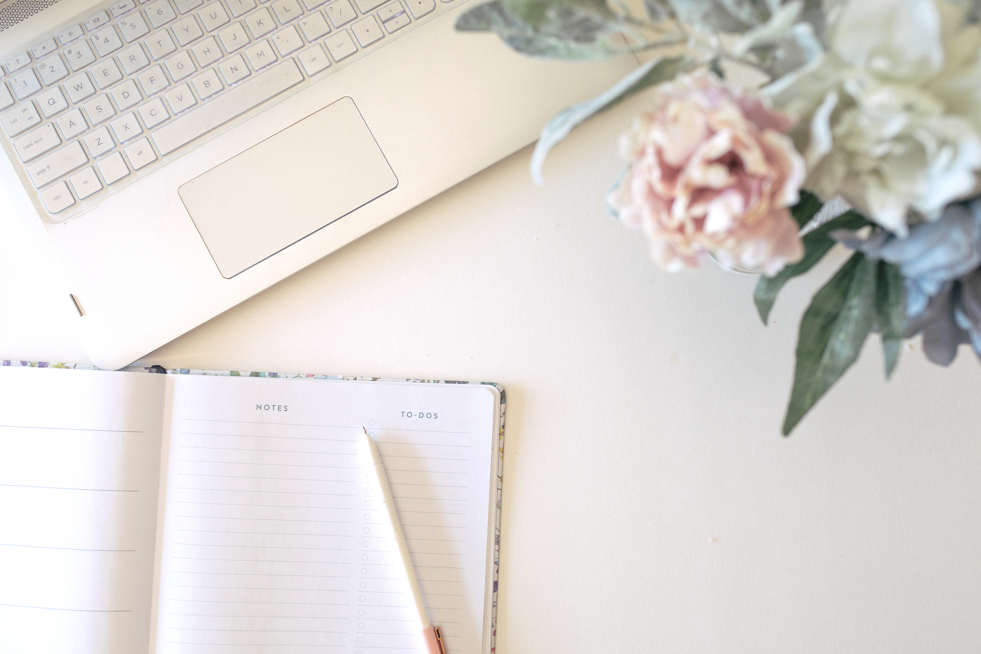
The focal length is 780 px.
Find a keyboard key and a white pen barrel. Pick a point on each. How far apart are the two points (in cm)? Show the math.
Keyboard key: pixel (226, 106), depth: about 50.5 cm
White pen barrel: pixel (397, 530), depth: about 48.5 cm
Offset in the image plane: about 29.2 cm
Depth offset = 50.5 - 48.5 = 2.0 cm
Distance = sqrt(offset in the image plane^2 + depth offset^2) = sqrt(29.2^2 + 2.0^2) = 29.3 cm
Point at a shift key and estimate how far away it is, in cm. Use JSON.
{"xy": [56, 164], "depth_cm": 49.4}
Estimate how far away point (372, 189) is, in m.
0.51
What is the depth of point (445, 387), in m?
0.50
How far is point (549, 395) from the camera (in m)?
0.51
